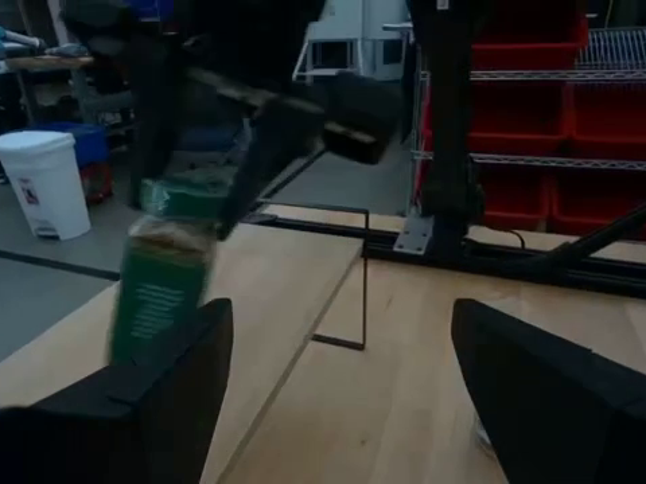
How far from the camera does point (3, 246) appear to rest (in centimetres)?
256.0

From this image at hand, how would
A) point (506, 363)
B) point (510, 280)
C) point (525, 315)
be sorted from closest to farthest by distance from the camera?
point (506, 363), point (525, 315), point (510, 280)

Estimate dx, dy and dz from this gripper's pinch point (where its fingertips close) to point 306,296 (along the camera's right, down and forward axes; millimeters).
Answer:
(-21, 27, 266)

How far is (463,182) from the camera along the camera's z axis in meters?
0.634

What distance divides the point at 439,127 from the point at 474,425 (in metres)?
0.369

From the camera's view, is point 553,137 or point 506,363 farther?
point 553,137

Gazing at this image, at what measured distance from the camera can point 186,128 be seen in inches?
9.75

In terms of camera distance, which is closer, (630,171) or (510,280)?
(510,280)

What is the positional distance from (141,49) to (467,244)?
0.605 metres

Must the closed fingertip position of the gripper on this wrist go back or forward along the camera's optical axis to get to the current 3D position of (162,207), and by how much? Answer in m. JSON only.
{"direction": "forward", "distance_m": 0.105}

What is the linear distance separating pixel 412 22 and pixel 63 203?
2669 mm

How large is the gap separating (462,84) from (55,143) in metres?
2.566

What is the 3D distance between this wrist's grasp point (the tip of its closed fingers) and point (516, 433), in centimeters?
4.4

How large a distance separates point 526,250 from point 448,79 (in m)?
0.322

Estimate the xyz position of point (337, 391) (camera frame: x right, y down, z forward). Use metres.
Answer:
(0.015, 0.164, 0.477)

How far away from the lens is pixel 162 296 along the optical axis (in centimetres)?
22.2

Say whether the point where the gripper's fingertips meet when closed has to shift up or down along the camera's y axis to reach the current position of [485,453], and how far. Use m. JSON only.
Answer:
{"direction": "down", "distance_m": 0.176}

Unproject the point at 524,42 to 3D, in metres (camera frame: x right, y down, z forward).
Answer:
(0.812, -0.809, 1.787)

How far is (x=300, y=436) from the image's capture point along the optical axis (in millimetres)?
424

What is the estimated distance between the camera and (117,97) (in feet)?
10.944

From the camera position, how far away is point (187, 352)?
0.246 ft

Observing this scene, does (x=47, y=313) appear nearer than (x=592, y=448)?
No

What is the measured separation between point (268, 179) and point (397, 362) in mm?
353

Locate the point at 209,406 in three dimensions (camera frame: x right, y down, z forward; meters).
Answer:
(-0.023, 0.033, 0.087)

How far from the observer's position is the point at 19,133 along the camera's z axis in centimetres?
260.9

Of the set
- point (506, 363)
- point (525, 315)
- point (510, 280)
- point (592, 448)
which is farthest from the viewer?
point (510, 280)

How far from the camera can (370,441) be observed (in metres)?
0.419
